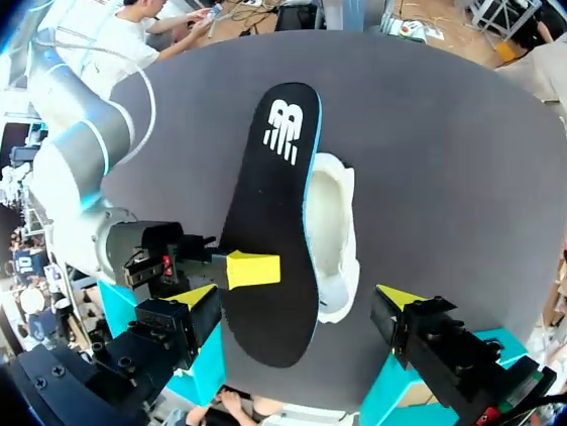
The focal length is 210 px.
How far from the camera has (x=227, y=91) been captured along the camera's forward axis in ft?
1.33

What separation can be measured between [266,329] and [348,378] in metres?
0.41

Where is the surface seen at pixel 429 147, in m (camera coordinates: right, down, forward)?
(0.265, -0.119, 0.312)

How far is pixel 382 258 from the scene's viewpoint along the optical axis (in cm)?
35.5

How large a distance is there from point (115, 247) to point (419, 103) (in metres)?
0.51

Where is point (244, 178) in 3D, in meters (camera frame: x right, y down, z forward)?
(-0.031, -0.028, 0.169)

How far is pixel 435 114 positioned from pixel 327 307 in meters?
0.41

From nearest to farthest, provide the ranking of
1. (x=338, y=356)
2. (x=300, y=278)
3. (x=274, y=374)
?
(x=300, y=278) < (x=338, y=356) < (x=274, y=374)

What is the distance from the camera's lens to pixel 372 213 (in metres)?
0.35

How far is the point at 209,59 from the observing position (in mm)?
414

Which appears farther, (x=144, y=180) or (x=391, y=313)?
(x=144, y=180)

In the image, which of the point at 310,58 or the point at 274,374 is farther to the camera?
the point at 274,374

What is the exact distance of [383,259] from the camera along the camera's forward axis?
13.96 inches

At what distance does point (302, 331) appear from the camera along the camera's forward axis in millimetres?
158

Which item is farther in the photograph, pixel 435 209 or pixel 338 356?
pixel 338 356

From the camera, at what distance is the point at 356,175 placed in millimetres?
355

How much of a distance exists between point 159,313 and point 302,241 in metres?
0.11

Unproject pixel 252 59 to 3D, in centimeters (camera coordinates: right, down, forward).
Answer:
(-7.5, -34.2, 38.5)

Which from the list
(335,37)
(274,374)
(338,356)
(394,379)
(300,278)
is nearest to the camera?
(300,278)

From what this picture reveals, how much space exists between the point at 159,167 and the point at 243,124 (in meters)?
0.25

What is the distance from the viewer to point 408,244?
13.38 inches

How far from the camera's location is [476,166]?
11.16 inches

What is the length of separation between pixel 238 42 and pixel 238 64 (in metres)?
0.07
